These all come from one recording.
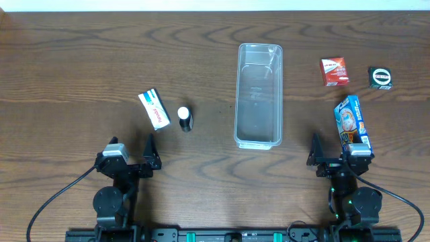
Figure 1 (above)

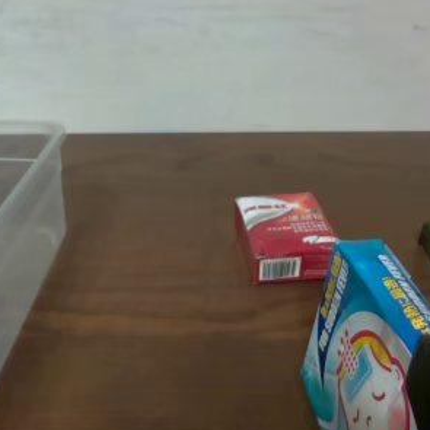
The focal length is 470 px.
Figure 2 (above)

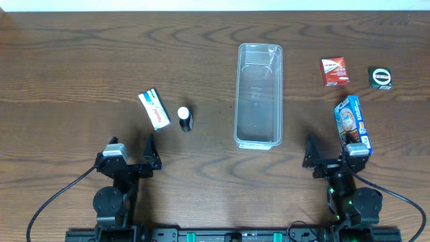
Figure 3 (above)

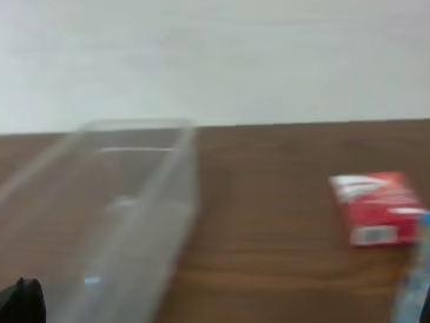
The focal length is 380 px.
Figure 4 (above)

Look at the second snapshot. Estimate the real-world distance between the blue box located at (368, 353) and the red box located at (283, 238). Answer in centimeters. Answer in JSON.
{"estimate_cm": 15.5}

